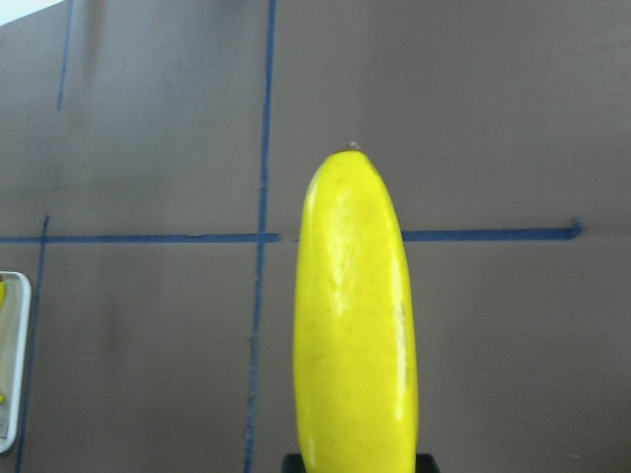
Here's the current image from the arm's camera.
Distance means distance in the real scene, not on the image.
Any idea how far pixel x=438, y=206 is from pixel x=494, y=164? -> about 6.1 centimeters
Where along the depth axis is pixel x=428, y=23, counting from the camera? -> about 45.1 centimeters
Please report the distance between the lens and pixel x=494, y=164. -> about 40.5 centimeters
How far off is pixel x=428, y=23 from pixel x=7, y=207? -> about 71.1 centimeters
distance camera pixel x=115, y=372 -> about 58.7 centimeters
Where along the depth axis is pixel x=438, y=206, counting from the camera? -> about 42.3 centimeters
